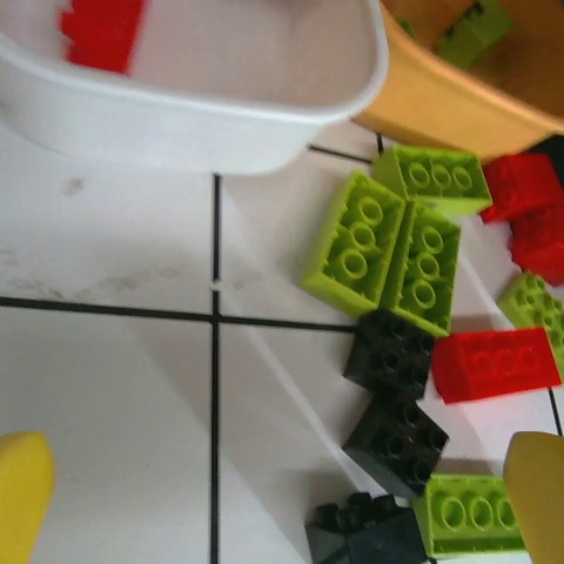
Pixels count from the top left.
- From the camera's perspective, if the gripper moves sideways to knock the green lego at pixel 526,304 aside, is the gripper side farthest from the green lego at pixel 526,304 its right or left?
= left
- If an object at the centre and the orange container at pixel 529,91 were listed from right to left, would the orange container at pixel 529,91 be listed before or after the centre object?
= before
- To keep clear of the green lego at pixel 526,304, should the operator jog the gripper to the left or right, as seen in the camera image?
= left
